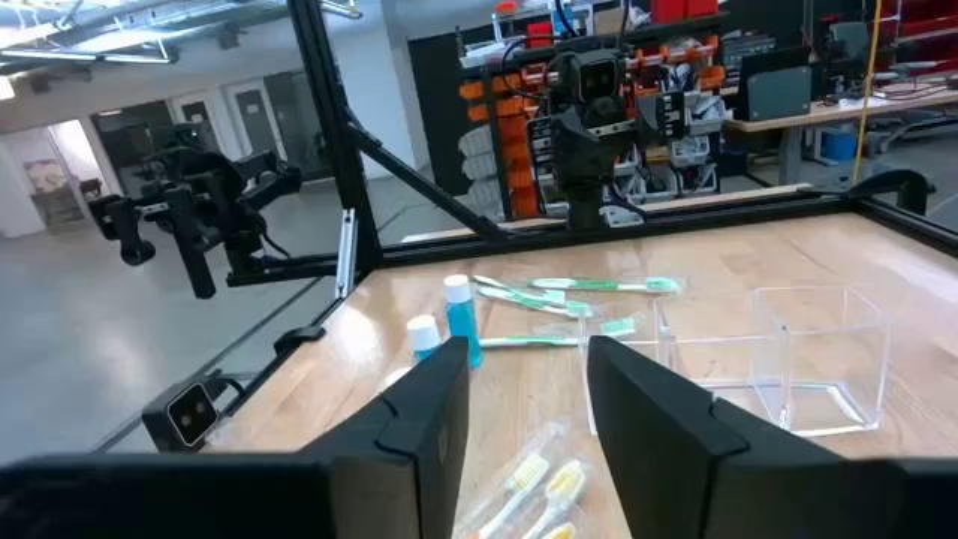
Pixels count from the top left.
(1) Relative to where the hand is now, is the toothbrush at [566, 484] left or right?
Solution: Right
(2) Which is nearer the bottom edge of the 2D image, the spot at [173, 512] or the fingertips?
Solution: The spot at [173, 512]
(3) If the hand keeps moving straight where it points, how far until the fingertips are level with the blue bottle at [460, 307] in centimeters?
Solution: 30.5 centimeters
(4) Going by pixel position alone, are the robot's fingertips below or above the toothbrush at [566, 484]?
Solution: Above
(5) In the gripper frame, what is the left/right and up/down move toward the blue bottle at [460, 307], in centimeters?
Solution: Left: 3.1 centimeters, down: 13.0 centimeters
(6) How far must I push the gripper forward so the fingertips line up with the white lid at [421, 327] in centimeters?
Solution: 22.9 centimeters
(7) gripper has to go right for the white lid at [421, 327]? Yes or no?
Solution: No
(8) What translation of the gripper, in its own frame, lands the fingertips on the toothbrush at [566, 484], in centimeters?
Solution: Right: 4.3 centimeters, down: 18.1 centimeters, forward: 14.5 centimeters
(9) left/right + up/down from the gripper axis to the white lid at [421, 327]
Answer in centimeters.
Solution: Left: 5.7 centimeters, down: 11.1 centimeters
